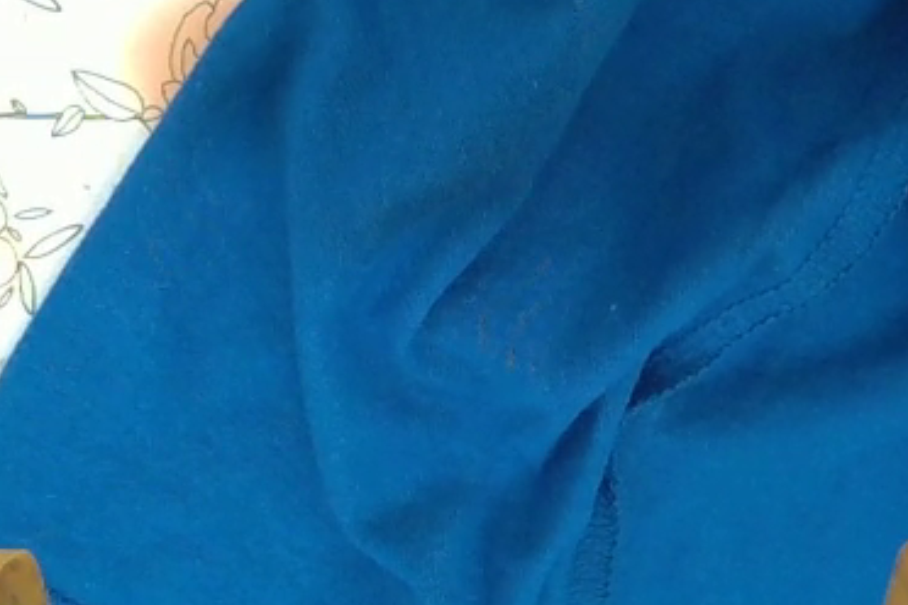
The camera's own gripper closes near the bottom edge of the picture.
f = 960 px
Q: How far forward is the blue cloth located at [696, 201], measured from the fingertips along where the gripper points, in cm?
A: 7.5 cm
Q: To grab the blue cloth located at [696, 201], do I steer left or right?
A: Right
